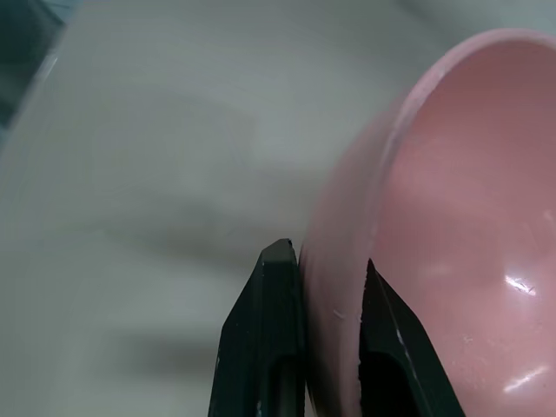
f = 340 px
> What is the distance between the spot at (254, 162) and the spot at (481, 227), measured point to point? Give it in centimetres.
9.6 centimetres
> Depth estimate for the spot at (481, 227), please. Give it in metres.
0.137 metres
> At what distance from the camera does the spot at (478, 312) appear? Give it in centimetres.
13.8 centimetres
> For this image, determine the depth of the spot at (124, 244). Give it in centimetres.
11.6 centimetres
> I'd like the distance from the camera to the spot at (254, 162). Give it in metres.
0.140 metres
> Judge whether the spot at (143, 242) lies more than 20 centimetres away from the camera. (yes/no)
No
